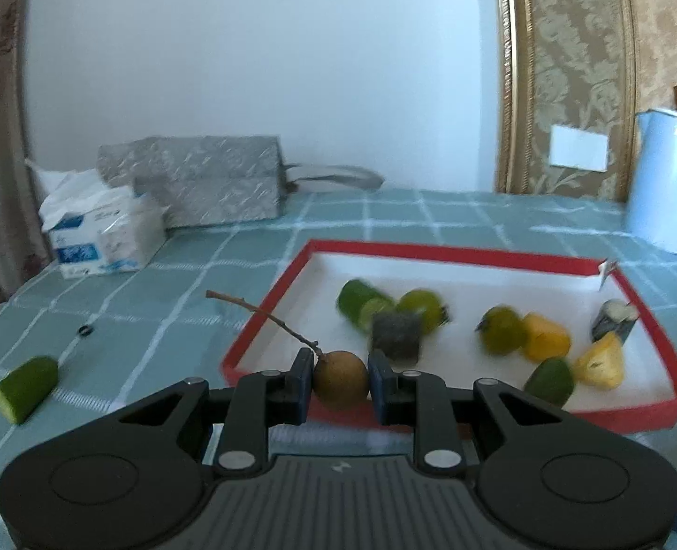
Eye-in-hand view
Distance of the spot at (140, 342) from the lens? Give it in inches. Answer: 10.2 inches.
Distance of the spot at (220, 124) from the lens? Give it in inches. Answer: 27.3 inches.
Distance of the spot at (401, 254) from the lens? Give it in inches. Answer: 12.9 inches.
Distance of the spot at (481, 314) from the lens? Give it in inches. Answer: 10.9 inches.
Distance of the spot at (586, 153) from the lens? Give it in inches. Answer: 24.1 inches.
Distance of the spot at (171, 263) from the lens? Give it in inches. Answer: 15.1 inches.
